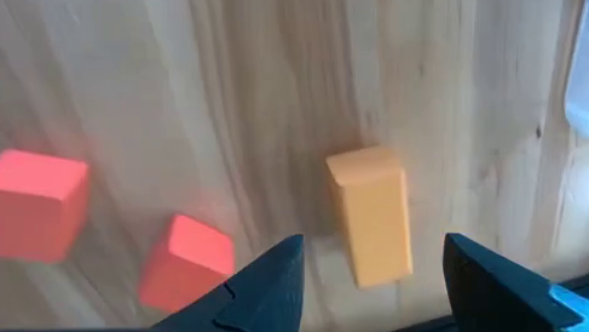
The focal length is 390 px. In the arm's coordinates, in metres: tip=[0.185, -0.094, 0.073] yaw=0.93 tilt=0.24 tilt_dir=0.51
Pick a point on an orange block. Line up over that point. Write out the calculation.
Orange block: at (369, 216)
Spot straight below the gripper: (323, 140)
Gap right in the image ≈ 0.014 m
Gap up in the image ≈ -0.024 m
Image right, in the arm's axes = (cos(yaw), sin(yaw)) = (cos(0.93), sin(0.93)) = (0.598, 0.802)
Image up, in the arm's axes = (-sin(yaw), cos(yaw)) = (-0.802, 0.598)
Move = gap right · image right + gap up · image up = 0.014 · (0.598, 0.802) + (-0.024) · (-0.802, 0.598) = (0.028, -0.003) m
Goal = tip + move = (0.185, -0.094) + (0.028, -0.003) = (0.213, -0.097) m
Length of the move = √(0.028² + (-0.003)²) = 0.028 m
Lined up before moving (within 0.02 m)? 0.028 ≥ 0.02, so no
